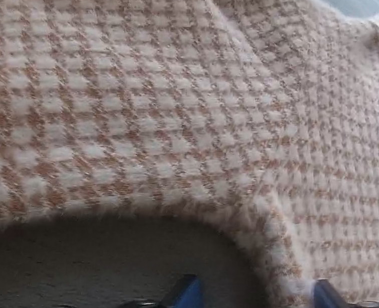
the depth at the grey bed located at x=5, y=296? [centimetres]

11.3 cm

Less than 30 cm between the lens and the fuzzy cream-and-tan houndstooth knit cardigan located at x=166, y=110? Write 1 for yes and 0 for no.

1

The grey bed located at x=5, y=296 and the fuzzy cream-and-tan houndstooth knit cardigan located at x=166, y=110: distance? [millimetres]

100 mm

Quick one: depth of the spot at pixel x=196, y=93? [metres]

0.178 m

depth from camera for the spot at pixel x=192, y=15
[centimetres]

20.3 cm

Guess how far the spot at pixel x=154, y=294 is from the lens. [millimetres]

141 mm

